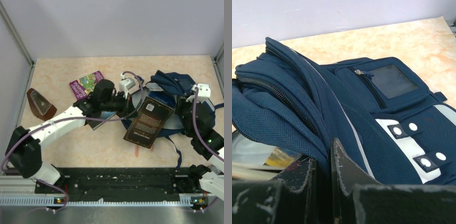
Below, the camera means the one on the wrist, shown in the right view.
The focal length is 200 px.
Q1. Estimate how far from the lens the spot at x=279, y=108 is.
A1. 13.0 cm.

Q2. Tell me the distance from the camera to the spot at x=290, y=47.
A2. 59.4 cm.

Q3. So how far away from us is the spot at x=297, y=118 in this picture?
A3. 13.1 cm.

Q4. Camera-to-spot at x=367, y=90 range?
A4. 40.3 cm.

Q5. What's the depth of the spot at x=258, y=161 in this frame?
A5. 37.2 cm.

Q6. The spot at x=268, y=120 and the spot at x=254, y=32: which of them is farther from the lens?
A6. The spot at x=254, y=32.

